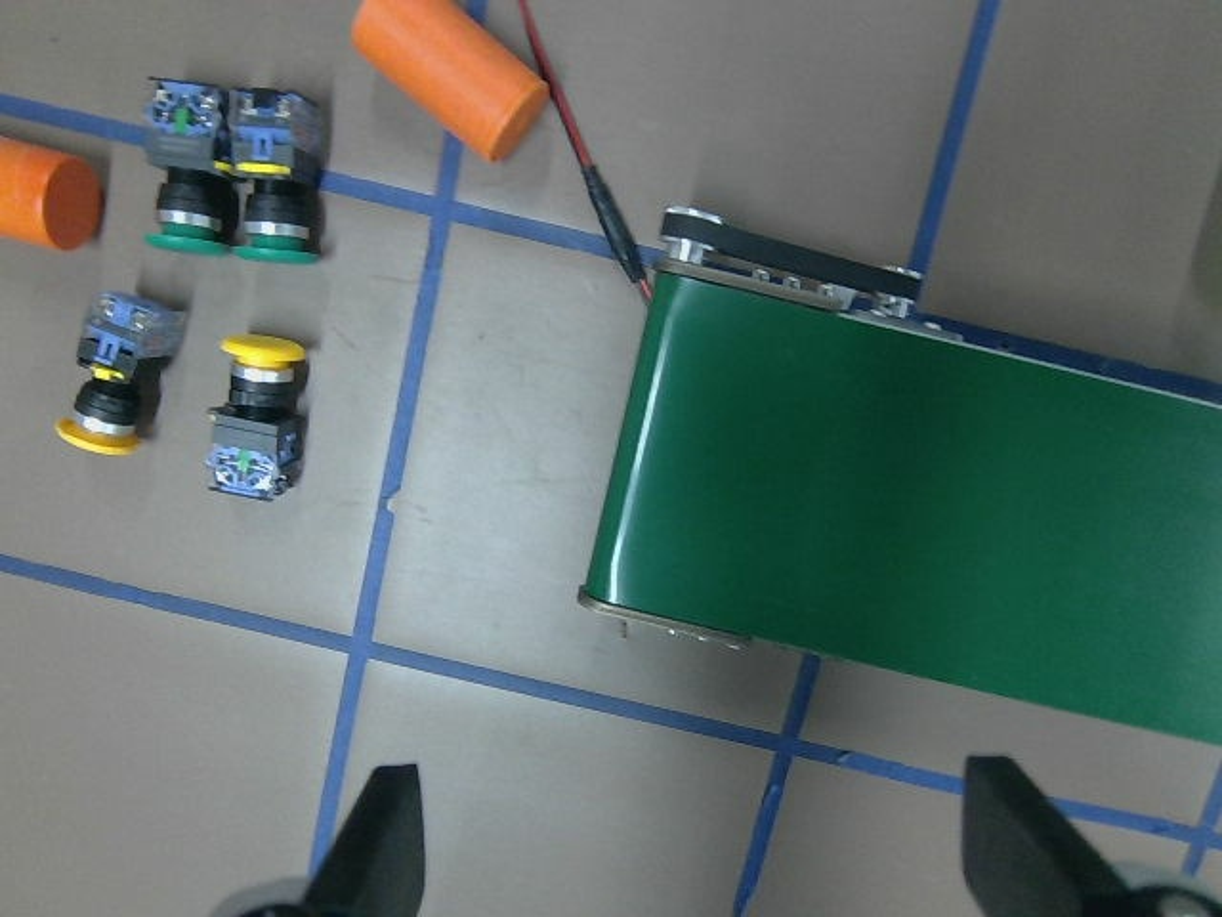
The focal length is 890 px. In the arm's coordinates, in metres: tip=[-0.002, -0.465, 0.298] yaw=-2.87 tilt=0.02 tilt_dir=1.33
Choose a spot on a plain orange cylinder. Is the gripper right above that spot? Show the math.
Plain orange cylinder: pixel (48, 186)
Spot straight below the gripper: (653, 521)
Gap right in the image ≈ -0.279 m
Gap up in the image ≈ 0.157 m
Image right, in the arm's axes = (cos(yaw), sin(yaw)) = (cos(-2.87), sin(-2.87)) = (-0.963, -0.268)
Image up, in the arm's axes = (-sin(yaw), cos(yaw)) = (0.268, -0.963)
Move = gap right × image right + gap up × image up = -0.279 × (-0.963, -0.268) + 0.157 × (0.268, -0.963) = (0.311, -0.076) m
Goal = tip + move = (-0.002, -0.465) + (0.311, -0.076) = (0.309, -0.541) m
Length of the move = √(0.311² + (-0.076)²) = 0.320 m
Lined up (within 0.02 m)? 0.320 ≥ 0.02, so no
